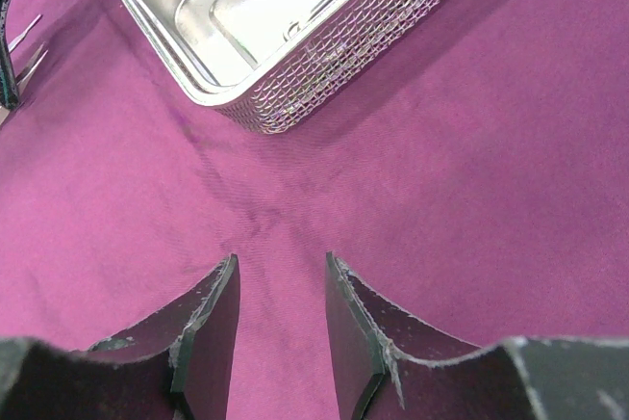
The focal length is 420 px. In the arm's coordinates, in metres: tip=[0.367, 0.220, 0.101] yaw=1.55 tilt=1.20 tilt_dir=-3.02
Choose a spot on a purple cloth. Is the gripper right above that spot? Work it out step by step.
Purple cloth: at (487, 173)
Going straight down, the gripper lands at: (337, 292)
Gap right in the image ≈ 0.082 m
Gap up in the image ≈ 0.057 m
Image right, in the arm's axes = (cos(yaw), sin(yaw)) = (cos(1.55), sin(1.55)) = (0.021, 1.000)
Image up, in the arm's axes = (-sin(yaw), cos(yaw)) = (-1.000, 0.021)
Move = gap right × image right + gap up × image up = 0.082 × (0.021, 1.000) + 0.057 × (-1.000, 0.021) = (-0.055, 0.083) m
New position = tip + move = (0.367, 0.220) + (-0.055, 0.083) = (0.312, 0.303) m
Distance to move = √((-0.055)² + 0.083²) = 0.100 m
Lined up (within 0.02 m)? 0.100 ≥ 0.02, so no
